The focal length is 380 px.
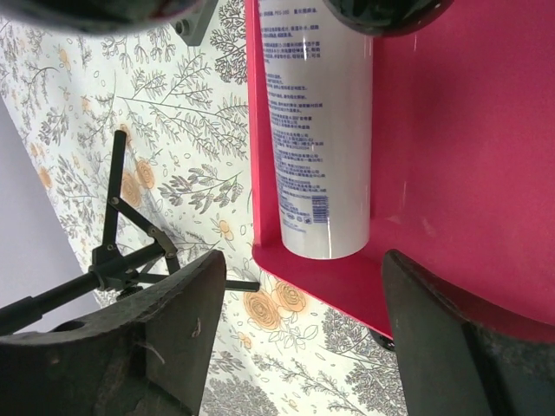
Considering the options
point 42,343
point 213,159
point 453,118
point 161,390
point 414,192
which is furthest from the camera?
point 213,159

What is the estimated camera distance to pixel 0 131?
56.1 cm

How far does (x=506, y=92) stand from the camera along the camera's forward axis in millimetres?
133

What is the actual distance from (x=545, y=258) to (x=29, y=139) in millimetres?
583

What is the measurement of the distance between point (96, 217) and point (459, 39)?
17.09 inches

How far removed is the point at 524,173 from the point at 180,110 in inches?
8.95

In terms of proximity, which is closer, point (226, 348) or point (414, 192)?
point (414, 192)

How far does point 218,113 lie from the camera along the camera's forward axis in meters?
0.256

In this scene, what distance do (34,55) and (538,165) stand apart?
0.476 metres

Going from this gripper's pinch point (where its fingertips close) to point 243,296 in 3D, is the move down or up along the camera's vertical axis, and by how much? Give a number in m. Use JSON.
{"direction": "down", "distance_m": 0.054}

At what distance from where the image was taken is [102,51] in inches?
12.76

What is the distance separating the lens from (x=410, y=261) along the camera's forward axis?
123mm

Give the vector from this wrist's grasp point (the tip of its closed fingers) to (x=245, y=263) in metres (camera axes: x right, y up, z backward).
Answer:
(-0.034, -0.023, -0.145)

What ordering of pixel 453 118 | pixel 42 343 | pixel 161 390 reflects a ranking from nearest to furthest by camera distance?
pixel 42 343 < pixel 161 390 < pixel 453 118

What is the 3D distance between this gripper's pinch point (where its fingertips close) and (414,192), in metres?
0.067

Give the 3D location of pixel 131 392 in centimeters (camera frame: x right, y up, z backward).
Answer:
(-2.7, -3.5, -7.2)

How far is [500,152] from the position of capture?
14.2 cm

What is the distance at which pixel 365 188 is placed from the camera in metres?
0.163

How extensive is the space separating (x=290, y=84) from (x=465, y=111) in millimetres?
71

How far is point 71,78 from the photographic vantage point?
1.240ft

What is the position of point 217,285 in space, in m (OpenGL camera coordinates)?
(-0.021, -0.028, -0.136)

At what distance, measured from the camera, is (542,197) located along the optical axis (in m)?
0.137

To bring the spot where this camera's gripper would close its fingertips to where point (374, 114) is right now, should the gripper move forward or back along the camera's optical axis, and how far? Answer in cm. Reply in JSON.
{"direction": "forward", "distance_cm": 2.6}

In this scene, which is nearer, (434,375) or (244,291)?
(434,375)

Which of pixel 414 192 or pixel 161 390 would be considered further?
pixel 414 192

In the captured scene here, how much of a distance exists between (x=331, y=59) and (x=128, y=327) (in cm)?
10.8

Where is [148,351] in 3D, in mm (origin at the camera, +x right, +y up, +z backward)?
(-27, -30, -79)
